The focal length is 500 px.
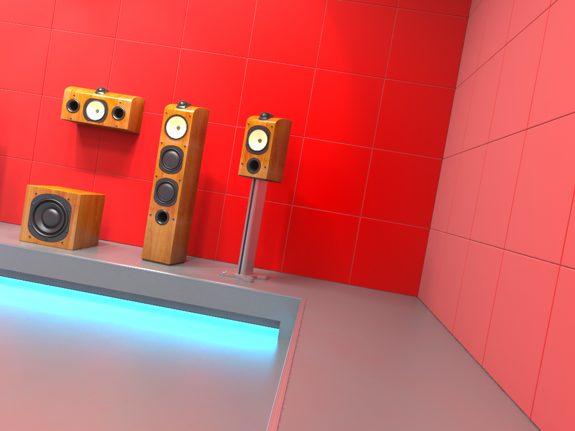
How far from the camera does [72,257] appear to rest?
295 cm

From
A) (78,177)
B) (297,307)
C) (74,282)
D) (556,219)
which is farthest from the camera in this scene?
(78,177)

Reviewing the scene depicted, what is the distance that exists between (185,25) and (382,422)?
3170 mm

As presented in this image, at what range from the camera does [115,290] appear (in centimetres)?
314

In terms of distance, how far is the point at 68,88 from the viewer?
3.52m

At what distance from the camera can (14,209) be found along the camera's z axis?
3.80m

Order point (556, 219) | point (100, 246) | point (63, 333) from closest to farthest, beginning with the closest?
point (556, 219) < point (63, 333) < point (100, 246)

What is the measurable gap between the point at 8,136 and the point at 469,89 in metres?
3.33

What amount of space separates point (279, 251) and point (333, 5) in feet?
5.94

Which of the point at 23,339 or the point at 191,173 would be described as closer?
the point at 23,339

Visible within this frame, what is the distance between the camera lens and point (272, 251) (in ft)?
12.0

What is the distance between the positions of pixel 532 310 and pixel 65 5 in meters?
3.72

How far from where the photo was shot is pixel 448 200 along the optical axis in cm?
314

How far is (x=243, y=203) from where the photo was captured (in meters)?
3.65

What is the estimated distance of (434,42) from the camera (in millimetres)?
3505

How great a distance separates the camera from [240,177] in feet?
12.0

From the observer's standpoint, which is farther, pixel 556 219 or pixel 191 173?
pixel 191 173

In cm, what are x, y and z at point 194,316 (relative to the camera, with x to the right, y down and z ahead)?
(-57, 61, 302)

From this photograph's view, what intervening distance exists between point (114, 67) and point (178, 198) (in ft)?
4.22

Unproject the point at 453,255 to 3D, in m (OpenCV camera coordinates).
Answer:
(0.94, 0.23, 2.81)

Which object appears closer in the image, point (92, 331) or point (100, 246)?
point (92, 331)

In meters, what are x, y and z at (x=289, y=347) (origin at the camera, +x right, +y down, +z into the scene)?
(0.01, 0.50, 1.90)

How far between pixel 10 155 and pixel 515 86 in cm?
350
